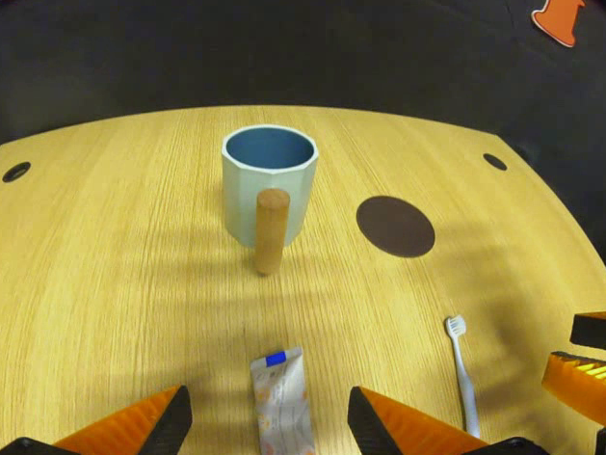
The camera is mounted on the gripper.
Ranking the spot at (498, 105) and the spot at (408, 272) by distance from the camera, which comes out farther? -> The spot at (498, 105).
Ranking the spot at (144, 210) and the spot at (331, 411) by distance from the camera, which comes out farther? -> The spot at (144, 210).
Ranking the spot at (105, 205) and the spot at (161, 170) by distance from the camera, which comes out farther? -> The spot at (161, 170).
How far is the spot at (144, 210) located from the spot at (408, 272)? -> Roughly 289 millimetres.
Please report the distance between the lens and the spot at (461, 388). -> Roughly 214 millimetres.
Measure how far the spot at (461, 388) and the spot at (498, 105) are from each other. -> Roughly 596 millimetres.
